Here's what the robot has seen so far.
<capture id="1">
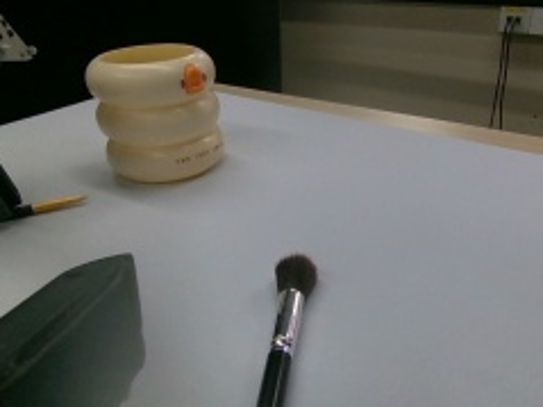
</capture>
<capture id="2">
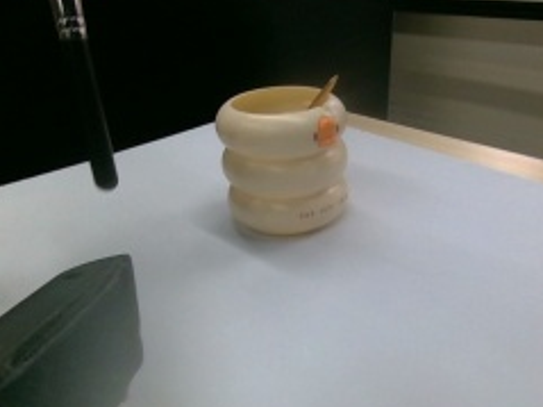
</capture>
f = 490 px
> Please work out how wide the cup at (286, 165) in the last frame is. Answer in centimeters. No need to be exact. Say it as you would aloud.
ten centimetres
